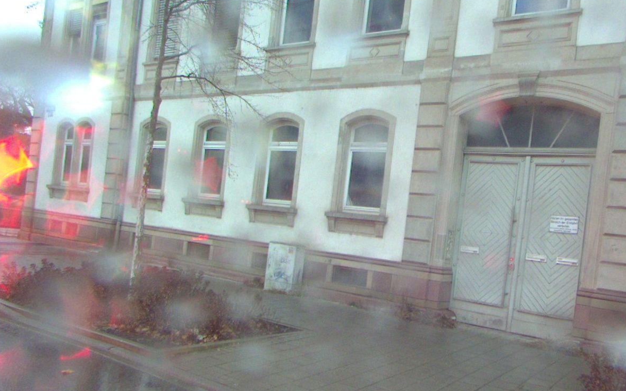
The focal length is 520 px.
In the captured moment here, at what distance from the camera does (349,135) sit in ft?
37.6

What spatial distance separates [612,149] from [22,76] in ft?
50.9

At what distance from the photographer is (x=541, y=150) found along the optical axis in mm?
9110

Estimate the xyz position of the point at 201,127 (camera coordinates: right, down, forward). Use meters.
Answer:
(-2.86, -1.69, 14.48)

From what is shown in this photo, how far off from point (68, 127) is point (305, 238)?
1072 centimetres

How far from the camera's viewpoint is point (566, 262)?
8.53 metres

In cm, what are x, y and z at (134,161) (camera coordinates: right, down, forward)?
(-509, -89, 1618)

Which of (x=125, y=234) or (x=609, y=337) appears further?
(x=125, y=234)

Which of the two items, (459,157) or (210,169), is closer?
(459,157)

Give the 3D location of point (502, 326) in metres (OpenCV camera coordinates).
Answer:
(3.46, 2.31, 9.11)

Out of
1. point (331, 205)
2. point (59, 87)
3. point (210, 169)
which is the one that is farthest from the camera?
point (59, 87)

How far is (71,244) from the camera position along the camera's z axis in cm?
1728

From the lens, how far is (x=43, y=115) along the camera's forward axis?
1932 centimetres

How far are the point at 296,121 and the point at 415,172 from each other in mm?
3374

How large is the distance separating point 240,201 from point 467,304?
20.3ft

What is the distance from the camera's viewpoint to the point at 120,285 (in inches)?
296

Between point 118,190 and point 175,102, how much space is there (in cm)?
316

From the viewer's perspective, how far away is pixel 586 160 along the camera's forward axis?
8.57 metres

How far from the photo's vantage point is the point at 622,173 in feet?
25.4

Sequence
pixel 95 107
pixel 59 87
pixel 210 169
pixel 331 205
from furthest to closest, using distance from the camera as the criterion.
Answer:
pixel 59 87 → pixel 95 107 → pixel 210 169 → pixel 331 205

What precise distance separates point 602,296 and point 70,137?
1521 centimetres

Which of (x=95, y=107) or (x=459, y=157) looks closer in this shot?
(x=459, y=157)

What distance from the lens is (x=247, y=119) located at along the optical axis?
13.4m
